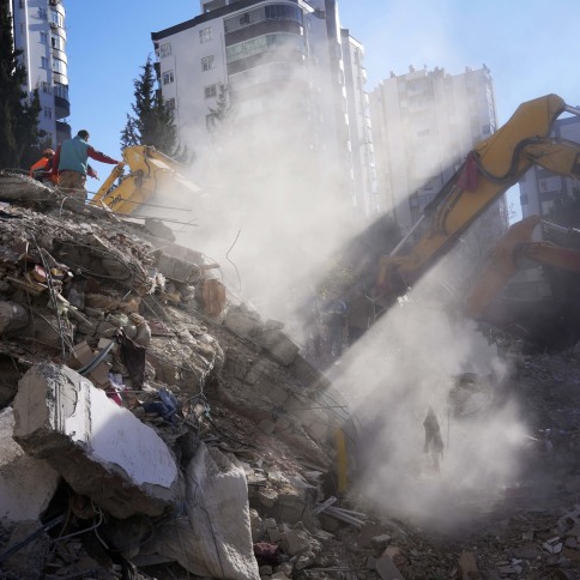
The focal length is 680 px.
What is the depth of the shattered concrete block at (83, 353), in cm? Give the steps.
Edge pixels: (67, 363), (92, 348)
Physical size ≈ 22.2 cm
Size in the image = √((92 − 67)² + (363 − 348)²) = 29 px
Depth = focal length × physical size / size in the image = 680 × 22.2 / 29 = 520.6 cm
